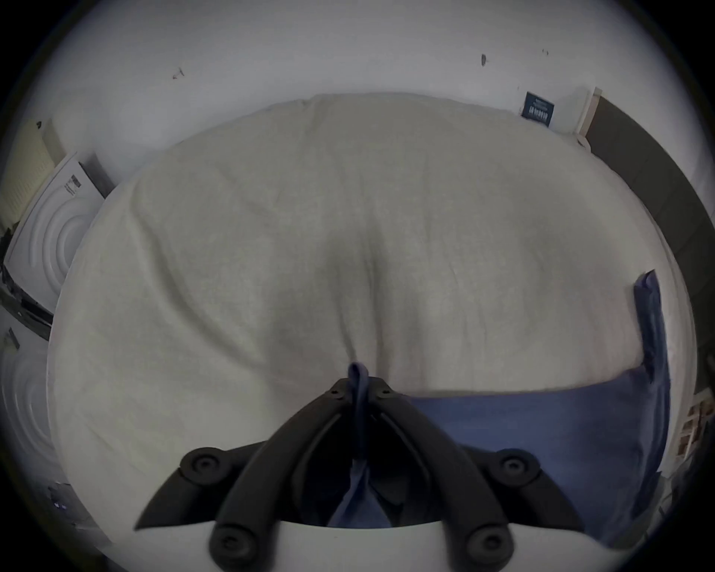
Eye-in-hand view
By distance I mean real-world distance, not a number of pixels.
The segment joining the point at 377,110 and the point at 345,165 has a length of 28 cm.
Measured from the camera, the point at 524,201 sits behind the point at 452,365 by 9 cm.
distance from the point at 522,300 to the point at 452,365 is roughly 9 cm
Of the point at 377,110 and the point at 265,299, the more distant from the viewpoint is the point at 377,110.
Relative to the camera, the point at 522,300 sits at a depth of 15 cm.
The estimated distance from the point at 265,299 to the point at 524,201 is 32 cm.
